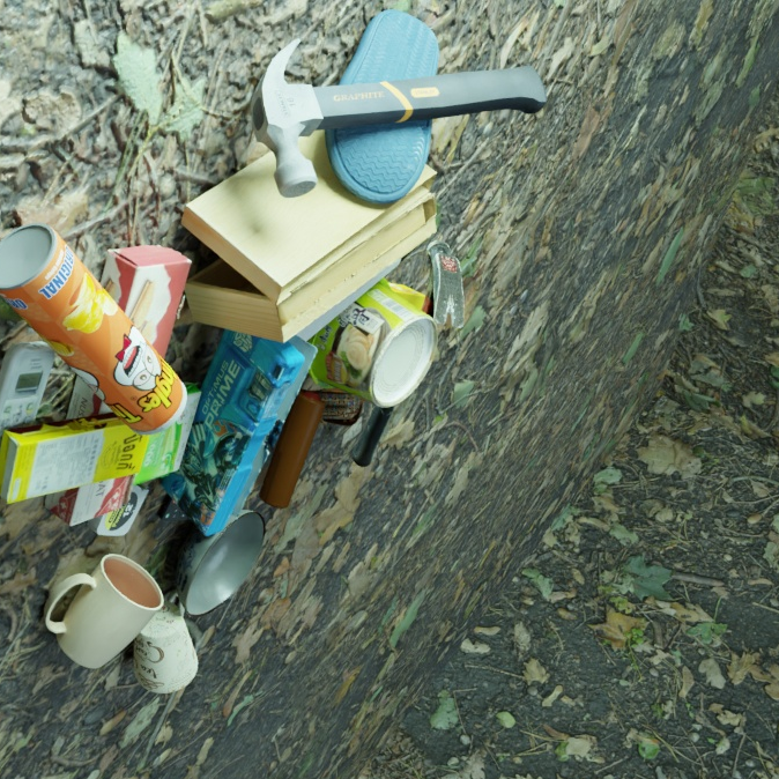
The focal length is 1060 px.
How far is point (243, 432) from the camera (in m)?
1.08
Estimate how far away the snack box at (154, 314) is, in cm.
98.0
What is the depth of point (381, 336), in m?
1.18
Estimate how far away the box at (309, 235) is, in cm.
103.2
